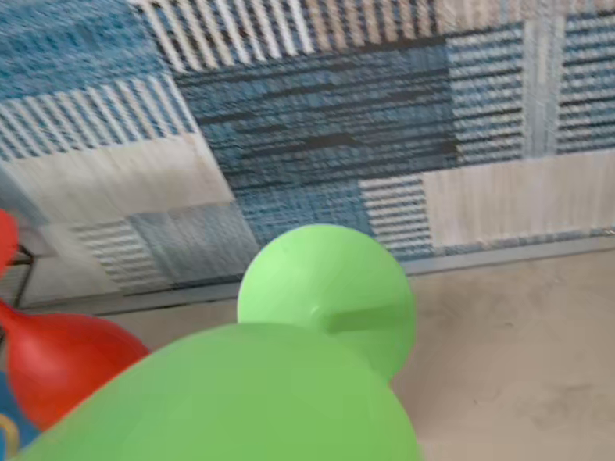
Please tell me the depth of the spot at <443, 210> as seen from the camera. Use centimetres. About 60.1 cm.
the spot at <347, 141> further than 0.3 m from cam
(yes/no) Yes.
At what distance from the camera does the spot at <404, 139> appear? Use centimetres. About 54.3 cm.
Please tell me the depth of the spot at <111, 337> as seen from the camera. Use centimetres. About 38.6 cm.
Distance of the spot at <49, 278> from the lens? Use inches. About 29.6 in.
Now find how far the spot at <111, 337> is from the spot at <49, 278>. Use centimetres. About 41.0 cm.
